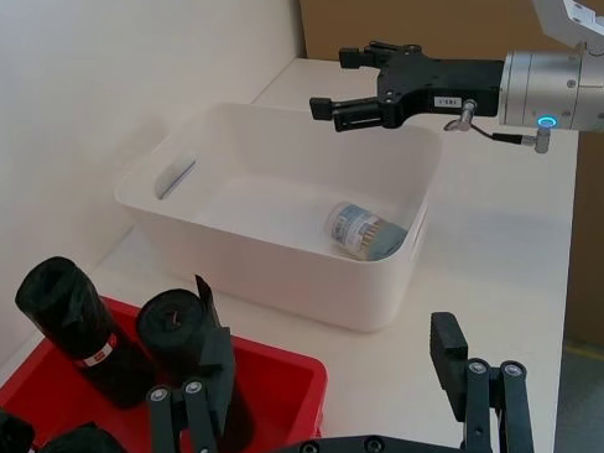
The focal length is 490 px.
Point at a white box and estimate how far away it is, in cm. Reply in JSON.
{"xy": [233, 198], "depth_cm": 63.9}
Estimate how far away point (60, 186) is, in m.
0.52
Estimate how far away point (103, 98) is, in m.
0.55
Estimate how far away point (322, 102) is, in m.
0.40
